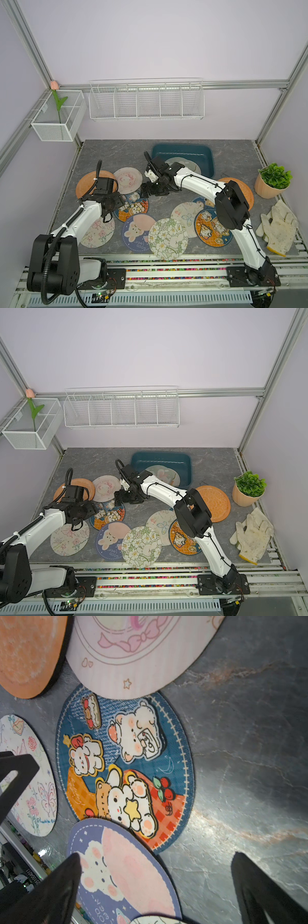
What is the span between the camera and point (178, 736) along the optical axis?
5.43 inches

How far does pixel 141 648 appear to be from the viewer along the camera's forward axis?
135 mm

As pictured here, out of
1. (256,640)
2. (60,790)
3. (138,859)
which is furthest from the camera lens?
(60,790)

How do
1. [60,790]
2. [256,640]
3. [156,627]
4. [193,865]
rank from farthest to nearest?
[60,790]
[193,865]
[156,627]
[256,640]

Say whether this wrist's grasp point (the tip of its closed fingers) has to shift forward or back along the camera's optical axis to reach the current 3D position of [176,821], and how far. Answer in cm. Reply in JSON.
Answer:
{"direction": "forward", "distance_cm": 5.8}

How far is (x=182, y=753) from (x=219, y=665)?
62 millimetres

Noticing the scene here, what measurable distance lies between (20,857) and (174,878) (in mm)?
326

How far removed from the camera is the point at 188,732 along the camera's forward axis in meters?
0.134

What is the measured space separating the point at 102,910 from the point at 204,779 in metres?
0.235

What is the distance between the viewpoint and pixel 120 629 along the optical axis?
14.1cm

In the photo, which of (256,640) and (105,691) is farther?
(105,691)

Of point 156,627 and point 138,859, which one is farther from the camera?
point 138,859

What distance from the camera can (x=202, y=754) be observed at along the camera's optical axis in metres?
0.132

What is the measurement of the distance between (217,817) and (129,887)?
14.2cm

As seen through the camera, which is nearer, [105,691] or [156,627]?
[156,627]

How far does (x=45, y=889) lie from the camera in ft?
0.238

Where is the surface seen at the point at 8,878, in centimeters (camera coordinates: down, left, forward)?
(21.1, 30.4, 36.5)

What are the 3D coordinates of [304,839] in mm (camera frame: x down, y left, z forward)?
(42, -98, 113)

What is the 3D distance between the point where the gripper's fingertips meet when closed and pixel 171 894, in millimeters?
104

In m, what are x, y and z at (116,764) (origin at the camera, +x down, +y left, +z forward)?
(-0.006, 0.037, 0.175)

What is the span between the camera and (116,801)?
0.611ft

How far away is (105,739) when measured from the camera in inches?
6.91

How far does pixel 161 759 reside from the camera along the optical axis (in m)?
0.149

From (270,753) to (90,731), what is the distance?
0.529ft

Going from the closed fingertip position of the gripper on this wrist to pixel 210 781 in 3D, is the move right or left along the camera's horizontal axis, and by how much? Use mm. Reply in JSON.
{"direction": "right", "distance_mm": 43}

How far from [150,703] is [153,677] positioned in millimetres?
19

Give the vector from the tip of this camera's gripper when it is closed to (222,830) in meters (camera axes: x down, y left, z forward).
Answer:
(-0.005, -0.054, 0.041)
